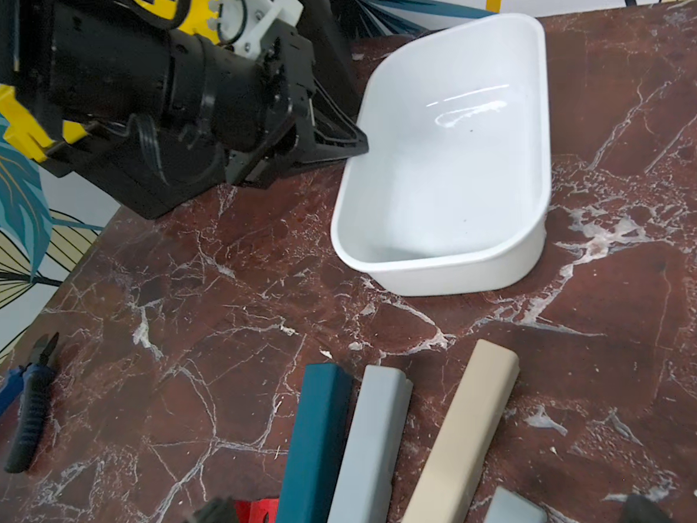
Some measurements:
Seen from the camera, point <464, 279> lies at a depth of 273 mm.
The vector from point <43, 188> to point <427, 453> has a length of 657 mm.
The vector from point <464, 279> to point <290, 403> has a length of 174 mm.
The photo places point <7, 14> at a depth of 209 mm.
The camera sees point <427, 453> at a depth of 258 mm.
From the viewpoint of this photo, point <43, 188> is 663 mm away.
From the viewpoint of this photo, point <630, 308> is 233 mm away.
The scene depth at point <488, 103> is 369 mm.
